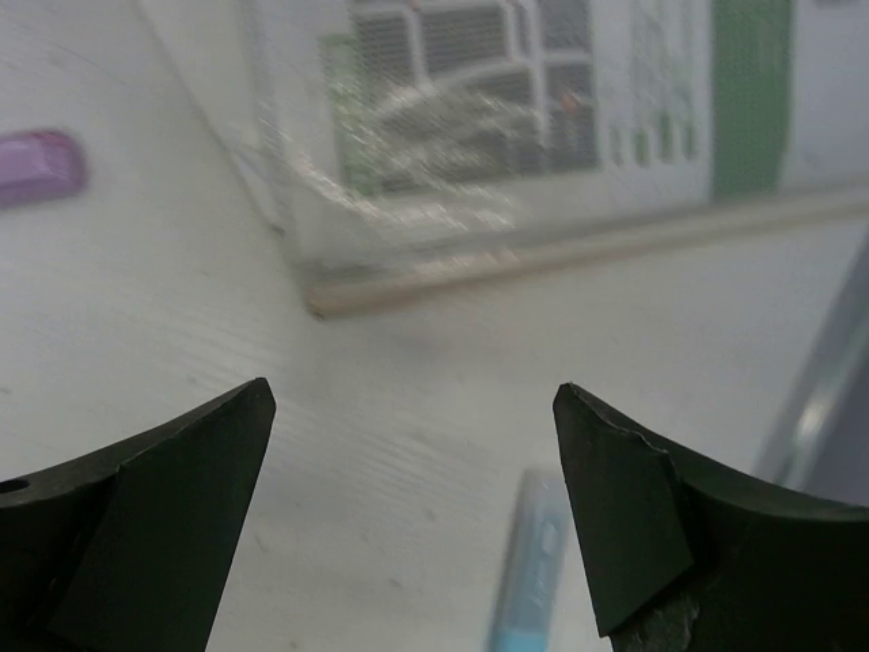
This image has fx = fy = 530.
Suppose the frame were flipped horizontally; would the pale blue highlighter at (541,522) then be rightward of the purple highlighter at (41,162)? no
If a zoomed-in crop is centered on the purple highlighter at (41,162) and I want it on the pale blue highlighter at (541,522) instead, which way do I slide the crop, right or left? right
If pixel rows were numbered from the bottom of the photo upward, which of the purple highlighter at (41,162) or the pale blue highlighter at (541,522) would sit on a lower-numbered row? the pale blue highlighter
